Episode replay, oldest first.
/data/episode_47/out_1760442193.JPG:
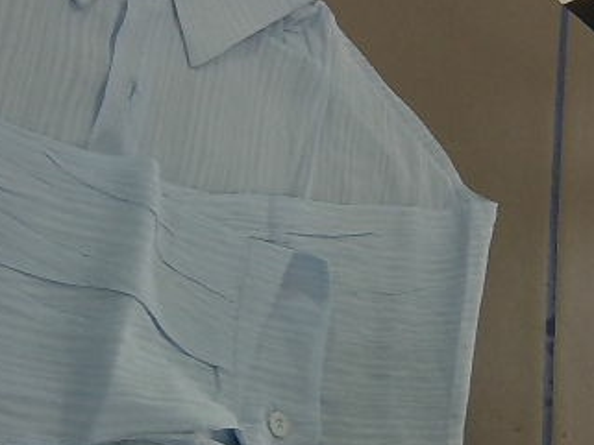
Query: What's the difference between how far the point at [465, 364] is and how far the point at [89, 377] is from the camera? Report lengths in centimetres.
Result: Around 17.9 cm.
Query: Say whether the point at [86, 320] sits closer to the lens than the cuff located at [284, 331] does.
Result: Yes.
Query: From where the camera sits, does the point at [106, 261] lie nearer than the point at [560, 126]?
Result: Yes.
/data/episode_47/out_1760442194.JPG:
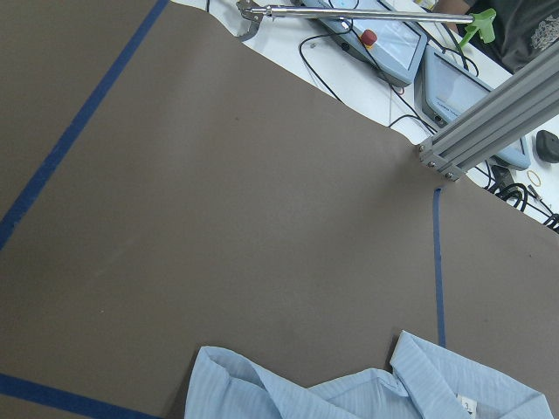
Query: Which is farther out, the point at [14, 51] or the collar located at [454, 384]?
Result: The collar located at [454, 384].
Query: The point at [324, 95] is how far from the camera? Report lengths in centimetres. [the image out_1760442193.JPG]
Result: Around 50.1 cm.
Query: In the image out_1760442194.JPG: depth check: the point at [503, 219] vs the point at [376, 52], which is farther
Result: The point at [376, 52].
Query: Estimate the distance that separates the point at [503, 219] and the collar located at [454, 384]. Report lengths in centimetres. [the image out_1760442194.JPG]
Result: Around 28.9 cm.
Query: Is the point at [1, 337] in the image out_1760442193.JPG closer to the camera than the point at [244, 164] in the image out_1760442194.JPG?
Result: Yes.
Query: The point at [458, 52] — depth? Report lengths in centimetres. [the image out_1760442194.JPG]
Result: Around 104.0 cm.
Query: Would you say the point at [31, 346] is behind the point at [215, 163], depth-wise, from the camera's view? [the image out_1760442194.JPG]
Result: No.
